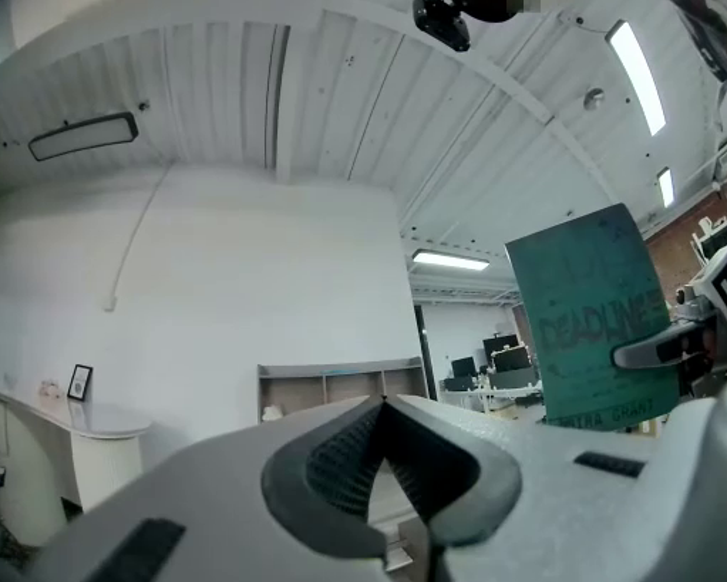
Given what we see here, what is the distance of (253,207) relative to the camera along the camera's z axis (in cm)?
141.0

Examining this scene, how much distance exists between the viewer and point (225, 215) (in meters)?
1.32

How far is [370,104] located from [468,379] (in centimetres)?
375.3

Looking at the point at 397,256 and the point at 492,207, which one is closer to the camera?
the point at 397,256

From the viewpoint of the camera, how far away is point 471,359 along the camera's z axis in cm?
331.0

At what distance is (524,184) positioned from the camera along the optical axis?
1876 millimetres

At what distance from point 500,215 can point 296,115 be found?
2.51m

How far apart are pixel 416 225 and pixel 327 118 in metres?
1.57

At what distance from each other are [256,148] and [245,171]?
0.20 meters

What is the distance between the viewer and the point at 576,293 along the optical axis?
7.15 inches

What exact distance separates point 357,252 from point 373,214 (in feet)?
1.45

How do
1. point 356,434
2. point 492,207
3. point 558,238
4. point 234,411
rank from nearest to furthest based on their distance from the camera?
point 356,434 → point 558,238 → point 234,411 → point 492,207

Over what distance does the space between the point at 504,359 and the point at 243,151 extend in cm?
389.2

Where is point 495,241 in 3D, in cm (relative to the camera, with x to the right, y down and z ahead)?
(201.4, -77.4, 290.8)

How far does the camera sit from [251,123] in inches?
49.32

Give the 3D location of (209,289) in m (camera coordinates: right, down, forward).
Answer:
(-0.885, -0.010, 1.108)

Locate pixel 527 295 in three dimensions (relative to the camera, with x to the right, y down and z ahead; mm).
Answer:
(203, 5, 226)

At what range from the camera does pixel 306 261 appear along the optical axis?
137.2 centimetres

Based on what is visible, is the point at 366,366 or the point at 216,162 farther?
the point at 216,162

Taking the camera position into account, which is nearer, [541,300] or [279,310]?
[541,300]

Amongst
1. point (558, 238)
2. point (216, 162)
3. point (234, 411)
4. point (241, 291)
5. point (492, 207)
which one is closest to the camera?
point (558, 238)

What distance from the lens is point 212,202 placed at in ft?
4.34

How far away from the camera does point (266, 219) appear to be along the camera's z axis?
1402 mm
